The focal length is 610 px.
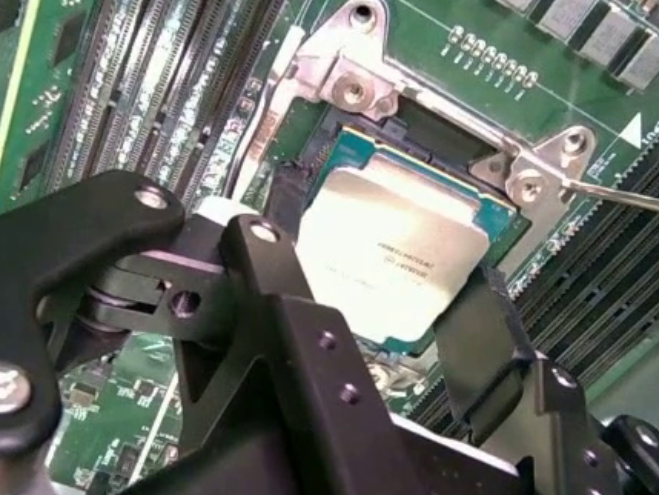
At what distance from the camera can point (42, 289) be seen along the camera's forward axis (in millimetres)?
78

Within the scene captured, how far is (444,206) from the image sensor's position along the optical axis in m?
0.139

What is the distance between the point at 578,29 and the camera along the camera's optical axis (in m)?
0.121

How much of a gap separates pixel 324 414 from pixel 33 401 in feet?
0.106

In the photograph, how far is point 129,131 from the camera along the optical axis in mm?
138

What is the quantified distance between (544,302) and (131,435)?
0.138 meters

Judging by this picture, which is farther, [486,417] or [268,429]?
[486,417]

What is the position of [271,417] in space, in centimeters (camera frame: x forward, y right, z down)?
(8.1, -0.8, 2.3)

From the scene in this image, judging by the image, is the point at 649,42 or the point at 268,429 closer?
the point at 268,429

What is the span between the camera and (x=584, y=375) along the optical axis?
0.176 meters

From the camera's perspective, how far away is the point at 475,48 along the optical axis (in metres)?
0.129

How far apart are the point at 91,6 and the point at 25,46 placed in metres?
0.025

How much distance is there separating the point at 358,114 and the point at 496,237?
0.047 meters

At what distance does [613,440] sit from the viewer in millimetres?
114

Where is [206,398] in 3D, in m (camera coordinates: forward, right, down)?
(0.106, -0.022, 0.027)

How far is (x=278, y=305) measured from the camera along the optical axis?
0.090m
